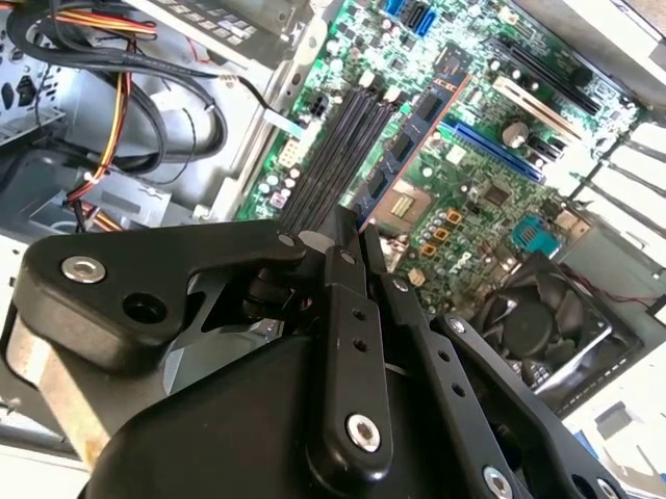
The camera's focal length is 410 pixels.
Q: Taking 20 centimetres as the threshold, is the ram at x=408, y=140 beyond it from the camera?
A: no
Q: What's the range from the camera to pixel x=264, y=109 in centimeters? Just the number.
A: 31.5
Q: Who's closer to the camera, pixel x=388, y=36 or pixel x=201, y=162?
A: pixel x=388, y=36
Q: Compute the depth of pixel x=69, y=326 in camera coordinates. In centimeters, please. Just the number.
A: 6.3
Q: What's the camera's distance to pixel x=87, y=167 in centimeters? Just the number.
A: 27.1
